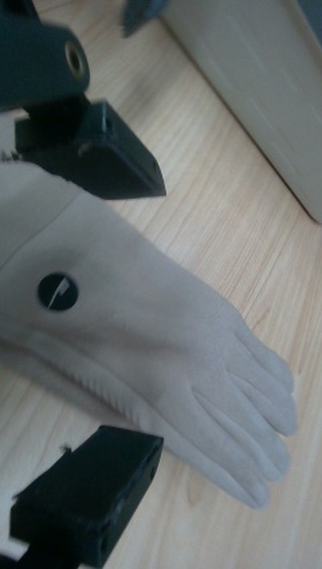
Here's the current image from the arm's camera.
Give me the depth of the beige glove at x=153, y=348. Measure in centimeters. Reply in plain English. Depth: 13.6 centimetres.
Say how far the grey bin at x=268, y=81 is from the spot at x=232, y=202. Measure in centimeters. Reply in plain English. I get 8.3 centimetres.
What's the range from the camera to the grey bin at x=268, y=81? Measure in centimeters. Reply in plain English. 19.7 centimetres or so.
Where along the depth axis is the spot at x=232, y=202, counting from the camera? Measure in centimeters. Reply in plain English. Estimated at 22.1 centimetres.
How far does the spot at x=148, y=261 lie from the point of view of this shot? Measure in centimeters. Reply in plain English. Estimated at 14.4 centimetres.
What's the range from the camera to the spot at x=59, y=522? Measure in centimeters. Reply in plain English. Approximately 6.3 centimetres.
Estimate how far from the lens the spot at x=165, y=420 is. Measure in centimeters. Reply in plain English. Somewhere near 13.6 centimetres.
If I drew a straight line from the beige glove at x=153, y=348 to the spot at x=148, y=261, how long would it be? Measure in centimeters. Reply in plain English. My estimate is 4.2 centimetres.
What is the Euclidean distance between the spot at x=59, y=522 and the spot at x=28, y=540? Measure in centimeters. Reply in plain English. Around 1.0 centimetres, point to point.
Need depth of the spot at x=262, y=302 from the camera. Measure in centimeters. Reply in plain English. I'd estimate 22.5 centimetres.
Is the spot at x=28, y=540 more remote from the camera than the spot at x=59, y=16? No.
